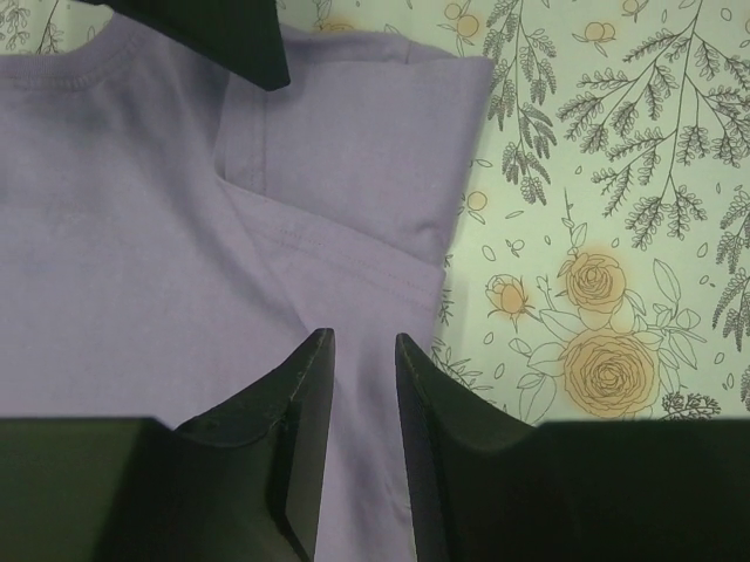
### The lavender t-shirt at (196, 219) — how far ahead of the fingertips along the approach axis?
3.7 in

### How far do I need to slide sideways to line up with the lavender t-shirt?
left by 3.4 in

